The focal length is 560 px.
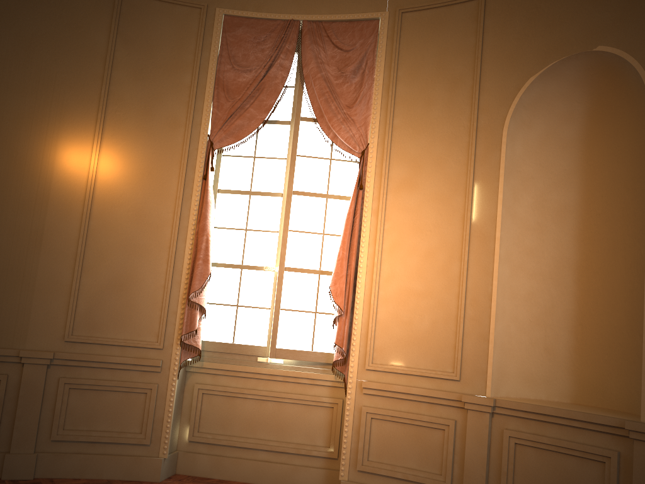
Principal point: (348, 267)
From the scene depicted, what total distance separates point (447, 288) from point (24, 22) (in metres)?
3.69

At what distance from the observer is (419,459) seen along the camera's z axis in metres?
3.83

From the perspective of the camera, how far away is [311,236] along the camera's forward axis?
448 centimetres

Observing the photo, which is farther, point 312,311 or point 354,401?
point 312,311

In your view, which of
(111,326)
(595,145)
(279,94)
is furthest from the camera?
(279,94)

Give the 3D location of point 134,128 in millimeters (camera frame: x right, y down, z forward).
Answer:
(-1679, -1096, 4387)

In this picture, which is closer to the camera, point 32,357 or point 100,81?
point 32,357

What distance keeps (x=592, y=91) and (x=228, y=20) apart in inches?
114

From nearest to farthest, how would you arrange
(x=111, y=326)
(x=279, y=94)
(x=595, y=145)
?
(x=595, y=145), (x=111, y=326), (x=279, y=94)

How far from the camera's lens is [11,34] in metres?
4.11

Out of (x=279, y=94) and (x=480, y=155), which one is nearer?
(x=480, y=155)

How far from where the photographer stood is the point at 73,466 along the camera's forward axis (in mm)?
4031

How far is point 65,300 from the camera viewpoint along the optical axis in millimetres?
4137

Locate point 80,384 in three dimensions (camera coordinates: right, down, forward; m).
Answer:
(-1.97, 0.85, 4.11)

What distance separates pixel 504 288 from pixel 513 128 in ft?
3.69

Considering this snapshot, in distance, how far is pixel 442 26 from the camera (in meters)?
4.23

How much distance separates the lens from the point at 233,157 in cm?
471

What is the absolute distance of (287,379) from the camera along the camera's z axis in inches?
173

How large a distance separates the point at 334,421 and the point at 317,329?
0.72 meters

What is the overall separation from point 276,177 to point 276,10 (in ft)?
4.50

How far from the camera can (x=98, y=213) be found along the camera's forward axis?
426cm

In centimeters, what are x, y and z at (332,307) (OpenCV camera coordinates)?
(-12, 32, 442)

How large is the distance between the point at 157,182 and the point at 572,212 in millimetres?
3118
